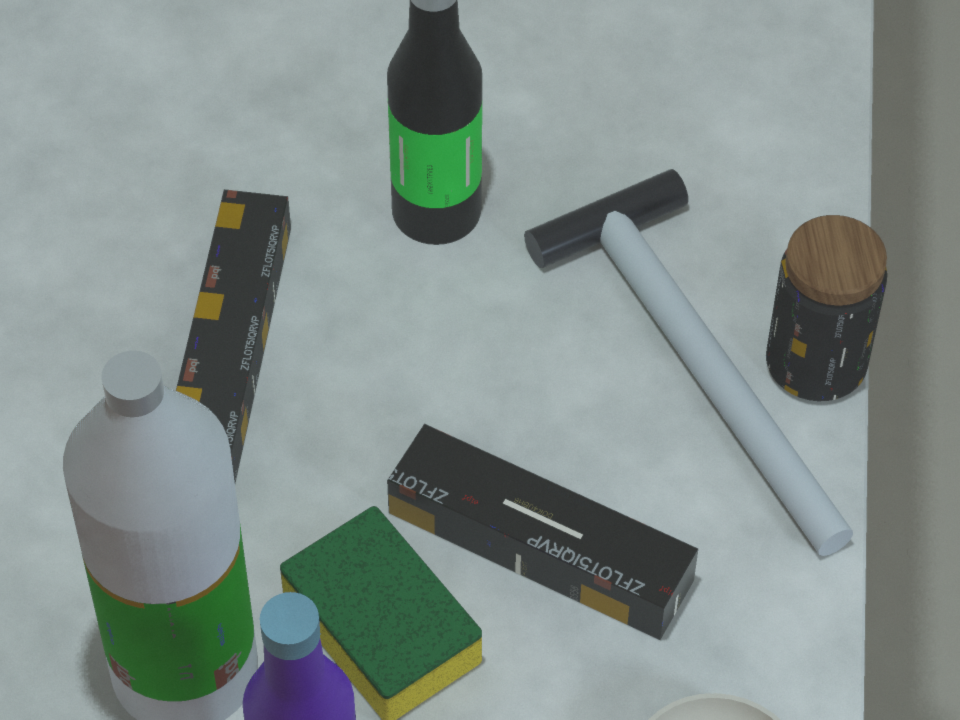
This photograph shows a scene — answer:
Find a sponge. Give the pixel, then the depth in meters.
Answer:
(384,614), 1.587 meters

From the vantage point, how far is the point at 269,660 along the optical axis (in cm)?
138.4

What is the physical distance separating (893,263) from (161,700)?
1454mm

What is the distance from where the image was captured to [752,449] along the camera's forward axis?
1.678 metres

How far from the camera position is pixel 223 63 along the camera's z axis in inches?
73.85

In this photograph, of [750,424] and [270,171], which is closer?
[750,424]

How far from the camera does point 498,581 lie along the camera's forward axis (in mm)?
1644

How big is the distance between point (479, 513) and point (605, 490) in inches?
3.85

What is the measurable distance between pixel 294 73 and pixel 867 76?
398 mm

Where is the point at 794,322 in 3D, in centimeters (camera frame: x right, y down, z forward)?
(19.3, -2.3, 165.7)

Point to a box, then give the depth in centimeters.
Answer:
(236,309), 171.3 centimeters

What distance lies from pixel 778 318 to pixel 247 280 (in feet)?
1.112

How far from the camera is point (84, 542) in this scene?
1.439m

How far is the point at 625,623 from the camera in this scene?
162.6cm

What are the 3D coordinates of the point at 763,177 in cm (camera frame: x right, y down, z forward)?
(19.1, -12.3, 182.1)

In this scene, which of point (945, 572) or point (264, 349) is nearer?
point (264, 349)

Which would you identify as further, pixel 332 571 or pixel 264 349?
pixel 264 349

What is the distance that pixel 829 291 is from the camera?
162.1 cm

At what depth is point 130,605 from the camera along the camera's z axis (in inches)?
57.62
